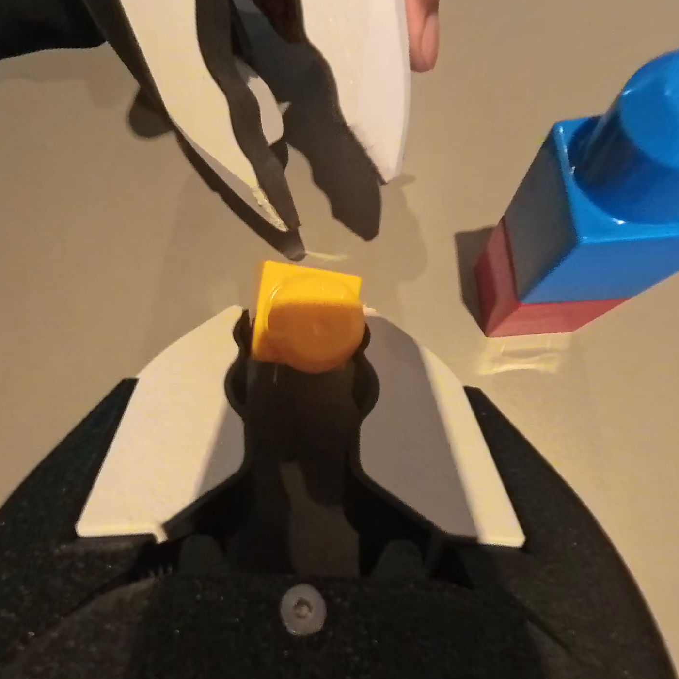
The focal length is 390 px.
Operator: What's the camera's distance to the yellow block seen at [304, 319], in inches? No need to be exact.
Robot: 4 inches
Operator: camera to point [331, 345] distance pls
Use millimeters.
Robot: 104 millimeters
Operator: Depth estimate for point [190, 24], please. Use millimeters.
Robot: 111 millimeters
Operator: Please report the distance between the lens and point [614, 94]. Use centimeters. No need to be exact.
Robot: 18 centimeters
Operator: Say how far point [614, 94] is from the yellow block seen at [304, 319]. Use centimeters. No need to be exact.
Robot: 18 centimeters
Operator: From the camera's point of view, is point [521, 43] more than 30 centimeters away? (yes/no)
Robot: no
